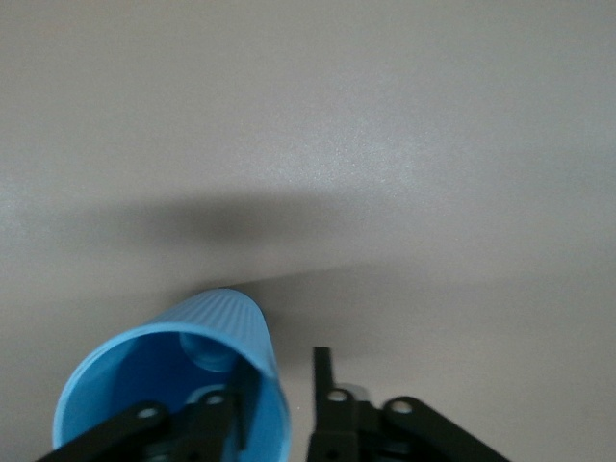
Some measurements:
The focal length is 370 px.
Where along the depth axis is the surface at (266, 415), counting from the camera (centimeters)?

I'd estimate 15.8 centimeters.

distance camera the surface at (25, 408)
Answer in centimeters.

Looks like 24.1 centimeters.

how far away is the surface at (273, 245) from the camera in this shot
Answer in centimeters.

The surface at (273, 245) sits about 23.4 centimeters away.

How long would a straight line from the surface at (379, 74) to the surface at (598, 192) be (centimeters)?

Approximately 15.9 centimeters.

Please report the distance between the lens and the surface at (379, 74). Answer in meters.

Roughly 0.223 meters.

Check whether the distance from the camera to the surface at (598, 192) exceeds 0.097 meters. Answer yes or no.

yes

